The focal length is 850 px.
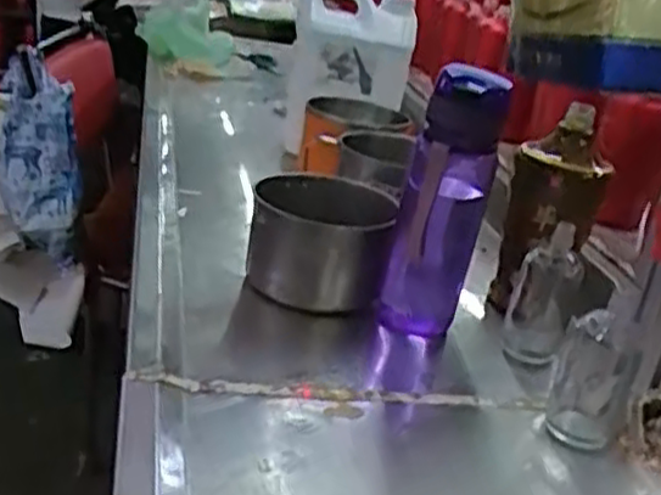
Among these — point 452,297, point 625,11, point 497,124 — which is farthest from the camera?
point 452,297

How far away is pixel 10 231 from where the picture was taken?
5.046ft

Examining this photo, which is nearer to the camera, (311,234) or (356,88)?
(311,234)

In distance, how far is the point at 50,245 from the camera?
1.205 m

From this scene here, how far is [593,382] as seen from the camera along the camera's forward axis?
66.3cm

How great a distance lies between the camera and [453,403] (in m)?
0.650

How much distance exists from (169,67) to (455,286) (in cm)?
82.3

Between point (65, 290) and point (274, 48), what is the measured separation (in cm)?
66.0

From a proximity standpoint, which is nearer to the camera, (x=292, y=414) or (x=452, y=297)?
(x=292, y=414)

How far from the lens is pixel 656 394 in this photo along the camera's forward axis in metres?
0.646

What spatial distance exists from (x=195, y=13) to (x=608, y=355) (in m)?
1.164

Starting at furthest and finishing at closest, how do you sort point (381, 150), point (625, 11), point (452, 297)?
point (381, 150) > point (452, 297) > point (625, 11)

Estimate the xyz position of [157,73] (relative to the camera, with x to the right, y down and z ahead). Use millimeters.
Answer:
(-285, -286, 1406)

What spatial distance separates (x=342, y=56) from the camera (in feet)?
3.554

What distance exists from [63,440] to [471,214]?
1.317 meters

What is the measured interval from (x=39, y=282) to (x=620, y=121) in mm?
1205

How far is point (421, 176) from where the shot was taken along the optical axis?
0.699 m

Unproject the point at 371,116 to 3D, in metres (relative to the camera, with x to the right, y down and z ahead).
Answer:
(0.054, -0.171, 1.113)

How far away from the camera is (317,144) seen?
38.24 inches

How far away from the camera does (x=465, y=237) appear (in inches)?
28.83

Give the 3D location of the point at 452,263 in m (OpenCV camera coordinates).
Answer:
(0.107, 0.014, 0.744)

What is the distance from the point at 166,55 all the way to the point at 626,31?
1.162m

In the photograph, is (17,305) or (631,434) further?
(17,305)
